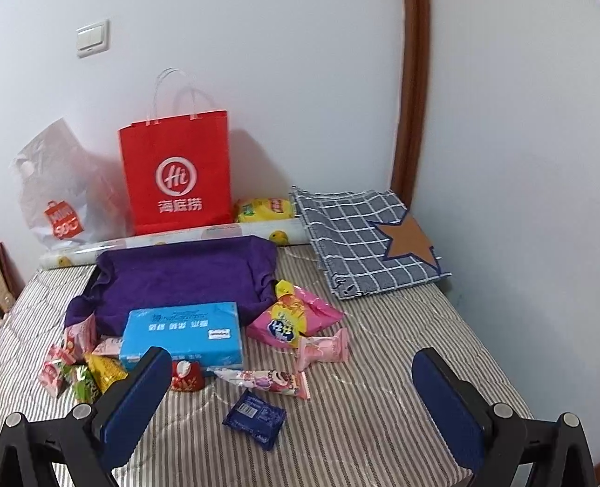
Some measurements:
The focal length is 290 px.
* **distance camera to the spot at pixel (180,387):** 28.4cm
* **which nearer the purple towel seen at (186,279) or the grey-striped quilted bed seen at (344,433):** The grey-striped quilted bed
* **lens-to-spot at pixel (163,305) distance:** 42.9cm
* **distance camera to the spot at pixel (218,233):** 56.4cm
